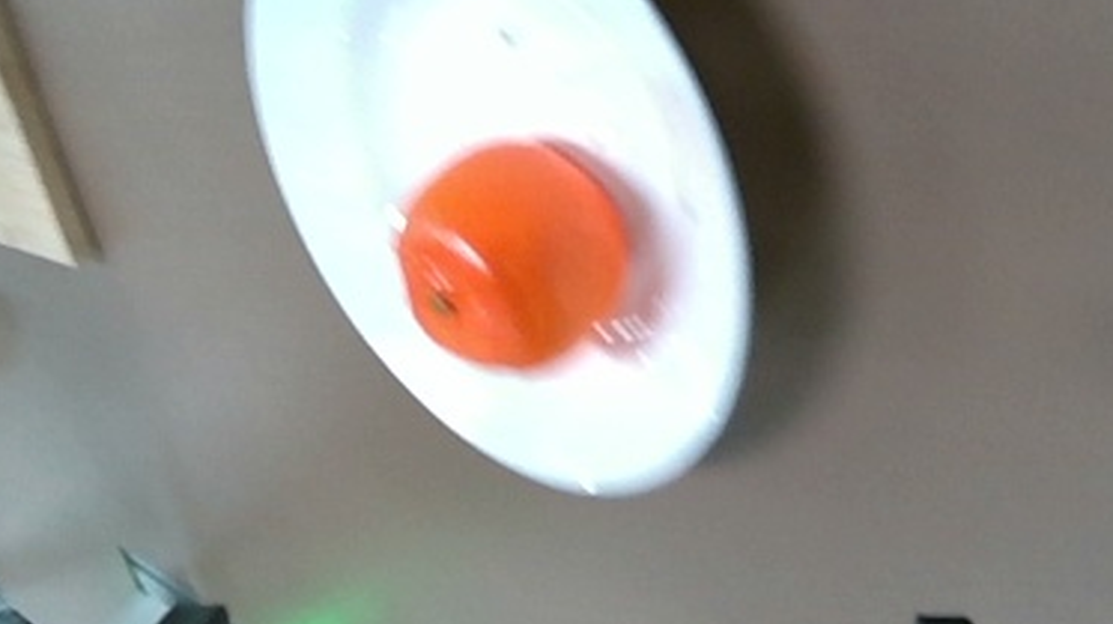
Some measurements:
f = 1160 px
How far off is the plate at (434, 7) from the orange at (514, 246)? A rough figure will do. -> 92 mm
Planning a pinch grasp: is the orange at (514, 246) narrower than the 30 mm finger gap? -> no
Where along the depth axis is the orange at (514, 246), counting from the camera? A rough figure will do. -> 339 mm
